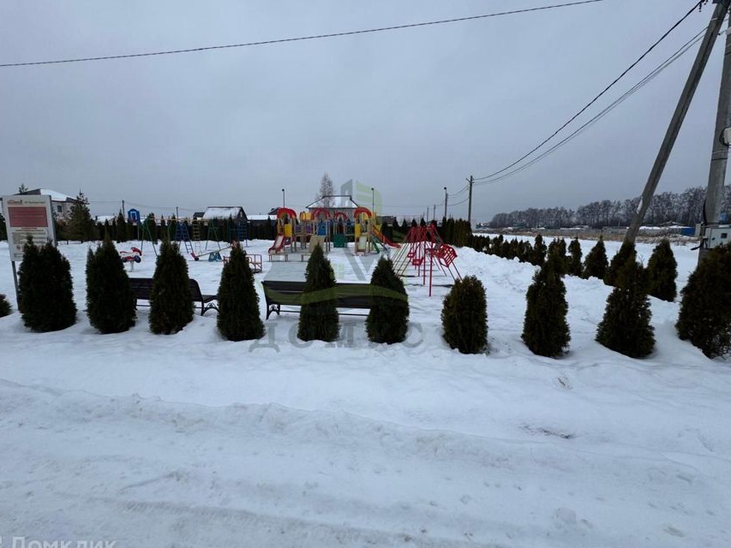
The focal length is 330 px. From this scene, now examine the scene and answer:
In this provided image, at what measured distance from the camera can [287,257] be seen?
1723cm

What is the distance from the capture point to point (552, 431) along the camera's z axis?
2.77 m

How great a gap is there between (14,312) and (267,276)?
694cm

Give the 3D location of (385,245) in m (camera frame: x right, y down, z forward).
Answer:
(1.21, -1.82, 20.76)

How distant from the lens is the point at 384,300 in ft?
14.9

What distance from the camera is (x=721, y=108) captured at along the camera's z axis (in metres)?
5.42

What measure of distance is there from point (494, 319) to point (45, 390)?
6.37m

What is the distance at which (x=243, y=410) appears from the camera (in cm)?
280

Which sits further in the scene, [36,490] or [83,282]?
[83,282]

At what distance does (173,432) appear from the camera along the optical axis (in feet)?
8.31

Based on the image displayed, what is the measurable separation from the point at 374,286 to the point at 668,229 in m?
36.3

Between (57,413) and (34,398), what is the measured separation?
443 mm

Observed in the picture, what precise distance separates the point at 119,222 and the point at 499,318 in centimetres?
3655

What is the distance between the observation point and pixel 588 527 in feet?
6.08

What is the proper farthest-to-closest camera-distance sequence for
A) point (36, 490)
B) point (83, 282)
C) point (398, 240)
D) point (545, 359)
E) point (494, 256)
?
point (398, 240) > point (494, 256) > point (83, 282) > point (545, 359) > point (36, 490)

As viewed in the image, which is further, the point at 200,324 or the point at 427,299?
the point at 427,299

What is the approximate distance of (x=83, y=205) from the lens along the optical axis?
94.6 ft

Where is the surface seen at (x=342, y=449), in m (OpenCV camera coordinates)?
(-0.18, 1.30, 2.41)

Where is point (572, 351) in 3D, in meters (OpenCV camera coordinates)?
(2.72, 1.03, 4.44)

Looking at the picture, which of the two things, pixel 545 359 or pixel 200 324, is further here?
pixel 200 324

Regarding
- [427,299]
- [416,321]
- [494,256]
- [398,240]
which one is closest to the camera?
[416,321]

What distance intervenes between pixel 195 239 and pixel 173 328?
29623mm

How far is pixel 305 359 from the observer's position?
3.94 meters
